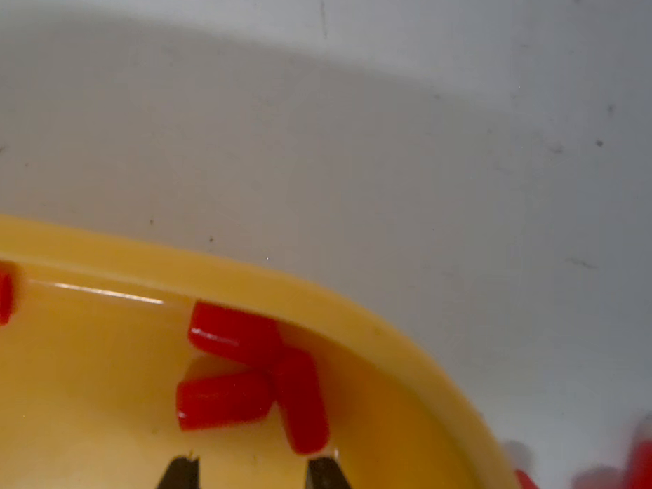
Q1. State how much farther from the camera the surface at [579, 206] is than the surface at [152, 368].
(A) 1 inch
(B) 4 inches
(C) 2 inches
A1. (A) 1 inch

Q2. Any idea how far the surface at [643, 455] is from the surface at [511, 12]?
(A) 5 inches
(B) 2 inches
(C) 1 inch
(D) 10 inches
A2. (A) 5 inches

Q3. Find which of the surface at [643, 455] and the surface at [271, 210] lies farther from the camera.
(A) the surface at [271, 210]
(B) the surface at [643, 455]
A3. (B) the surface at [643, 455]

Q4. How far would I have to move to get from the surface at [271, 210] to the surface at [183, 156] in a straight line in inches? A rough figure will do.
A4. 1 inch

